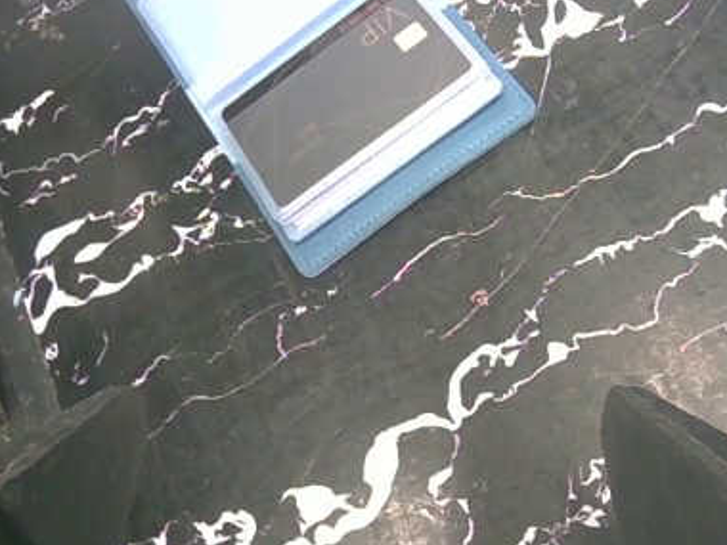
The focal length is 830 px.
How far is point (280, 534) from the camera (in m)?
0.29
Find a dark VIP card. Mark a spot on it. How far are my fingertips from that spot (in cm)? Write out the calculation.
Where the fingertips would meet: at (371, 405), depth ≈ 14.9 cm
Dark VIP card: at (377, 65), depth ≈ 30.5 cm
Forward = object depth - fingertip depth = 30.5 - 14.9 = 15.6 cm
Right of the fingertips ≈ 0.0 cm
Down from the fingertips ≈ -10.5 cm
Total distance = sqrt(forward^2 + right^2 + down^2) = sqrt(15.6^2 + 0.0^2 + (-10.5)^2) = 18.8 cm
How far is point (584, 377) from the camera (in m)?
0.27
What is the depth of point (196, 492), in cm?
29.9
